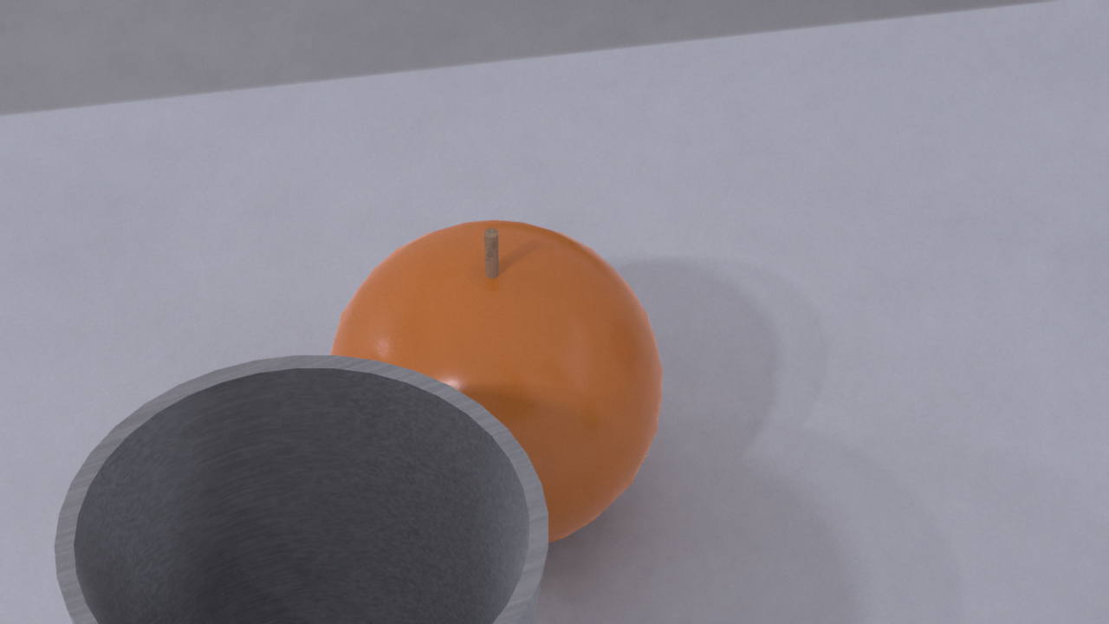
### Which one is less deep in the scene, the spot at x=1000, y=594 or the spot at x=72, y=492?
the spot at x=72, y=492

### I want to know how far the spot at x=401, y=230 is from the camera.
68 cm

### Figure out whether the spot at x=217, y=360 or the spot at x=479, y=536 is nearer the camera.
the spot at x=479, y=536

### what depth is the spot at x=469, y=424 at
53 cm

